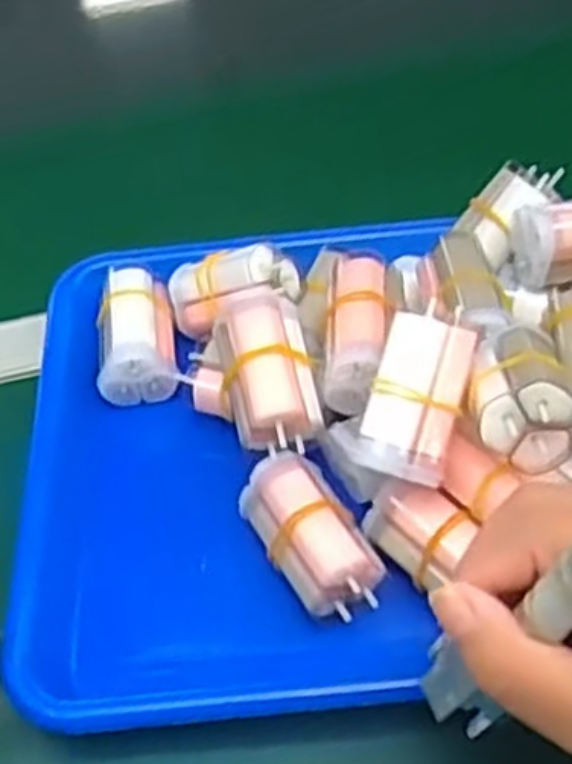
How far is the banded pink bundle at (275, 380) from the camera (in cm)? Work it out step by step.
Opposite edges: (251, 295), (284, 447)
Physical size ≈ 6.5 cm
Apparent size = √((284 − 251)² + (447 − 295)²) = 156 px
Focal length ≈ 1010 px
Distance from the camera = focal length × physical size ÷ apparent size = 1010 × 6.5 ÷ 156 = 42.1 cm
